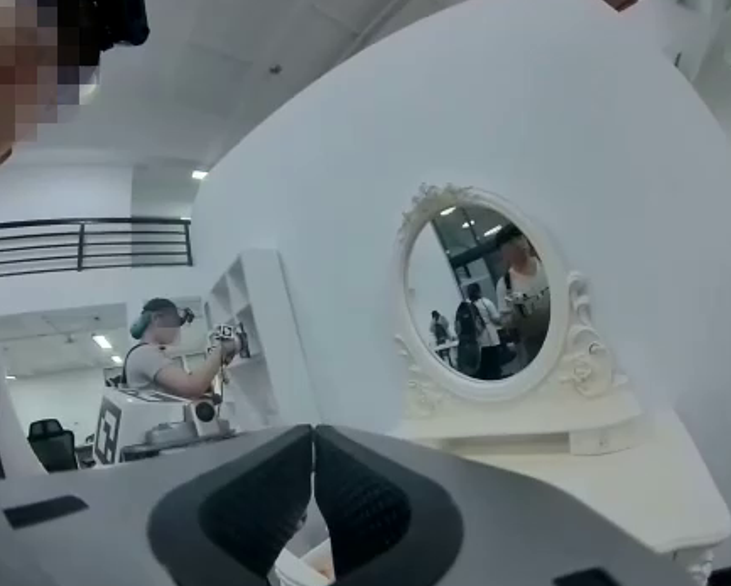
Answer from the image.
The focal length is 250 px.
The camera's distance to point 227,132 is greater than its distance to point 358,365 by two hundred forty-three centimetres.
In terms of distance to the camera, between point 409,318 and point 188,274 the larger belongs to point 188,274.
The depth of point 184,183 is three hundred fifty-five centimetres.
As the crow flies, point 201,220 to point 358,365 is two hundred eighty-five centimetres.
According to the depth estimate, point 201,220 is two hundred seventy-two centimetres from the camera.
